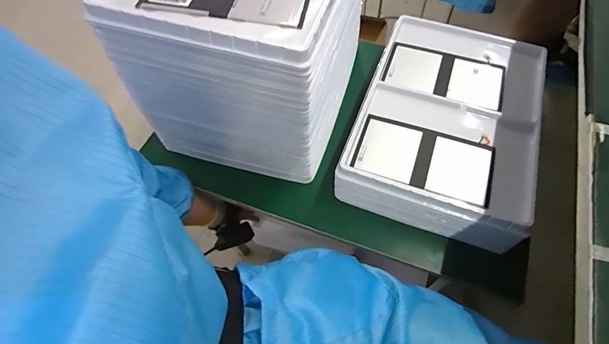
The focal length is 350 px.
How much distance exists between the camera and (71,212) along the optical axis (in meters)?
0.182

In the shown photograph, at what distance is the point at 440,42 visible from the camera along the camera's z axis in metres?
0.548

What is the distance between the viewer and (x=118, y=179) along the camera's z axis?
0.202m

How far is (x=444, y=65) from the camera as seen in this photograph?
1.754 feet

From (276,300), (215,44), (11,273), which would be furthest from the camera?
(215,44)

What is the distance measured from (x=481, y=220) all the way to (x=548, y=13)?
94.7cm

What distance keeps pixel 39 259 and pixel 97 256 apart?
22 millimetres

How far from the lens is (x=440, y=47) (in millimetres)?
545

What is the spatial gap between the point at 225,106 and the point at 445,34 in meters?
0.384

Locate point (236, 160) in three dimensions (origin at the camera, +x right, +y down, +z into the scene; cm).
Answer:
(-10.1, -1.8, 52.1)

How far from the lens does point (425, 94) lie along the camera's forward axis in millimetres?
499

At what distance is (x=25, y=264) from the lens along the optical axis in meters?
0.160

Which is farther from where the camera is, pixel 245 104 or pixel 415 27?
pixel 415 27

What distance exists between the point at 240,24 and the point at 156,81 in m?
0.135

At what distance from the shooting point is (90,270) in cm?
17.1

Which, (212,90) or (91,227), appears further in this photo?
(212,90)

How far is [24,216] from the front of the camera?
170 millimetres

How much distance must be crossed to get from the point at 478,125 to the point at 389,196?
0.164 meters

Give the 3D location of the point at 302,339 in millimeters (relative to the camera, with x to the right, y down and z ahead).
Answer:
(-1, 139, 291)

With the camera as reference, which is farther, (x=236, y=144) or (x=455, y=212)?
(x=236, y=144)

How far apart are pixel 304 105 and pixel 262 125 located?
74 millimetres

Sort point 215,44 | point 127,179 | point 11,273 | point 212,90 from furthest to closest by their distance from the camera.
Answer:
point 212,90
point 215,44
point 127,179
point 11,273

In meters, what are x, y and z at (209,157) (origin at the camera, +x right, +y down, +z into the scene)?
(-0.145, -0.022, 0.537)
